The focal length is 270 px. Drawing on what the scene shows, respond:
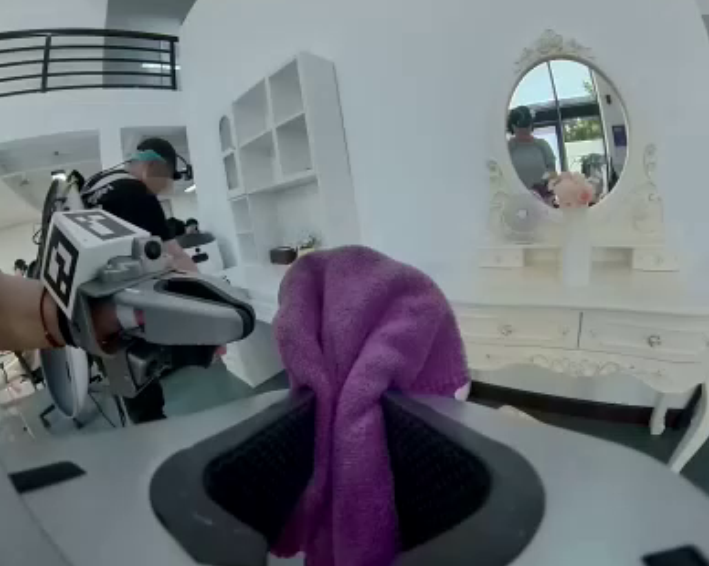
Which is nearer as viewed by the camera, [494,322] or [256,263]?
[494,322]

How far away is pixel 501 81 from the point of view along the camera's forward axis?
32.54 inches

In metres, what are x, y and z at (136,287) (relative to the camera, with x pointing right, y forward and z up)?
(-0.169, 0.180, -0.007)

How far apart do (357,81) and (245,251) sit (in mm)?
1414

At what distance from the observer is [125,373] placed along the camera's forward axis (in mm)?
187

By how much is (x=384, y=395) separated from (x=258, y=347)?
72.41 inches

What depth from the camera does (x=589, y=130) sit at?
720mm

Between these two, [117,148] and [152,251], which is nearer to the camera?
[152,251]

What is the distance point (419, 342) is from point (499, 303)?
2.429 feet

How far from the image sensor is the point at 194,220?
10.294ft

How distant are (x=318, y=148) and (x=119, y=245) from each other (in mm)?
1259

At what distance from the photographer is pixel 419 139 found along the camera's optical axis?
1139 millimetres

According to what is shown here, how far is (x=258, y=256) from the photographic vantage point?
189.1 centimetres

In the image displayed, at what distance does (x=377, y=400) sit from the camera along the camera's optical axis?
108mm

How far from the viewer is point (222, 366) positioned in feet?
7.13

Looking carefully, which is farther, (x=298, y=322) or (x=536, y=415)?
(x=536, y=415)

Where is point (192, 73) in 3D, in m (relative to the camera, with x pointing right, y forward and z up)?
(-1.823, 2.288, 2.307)
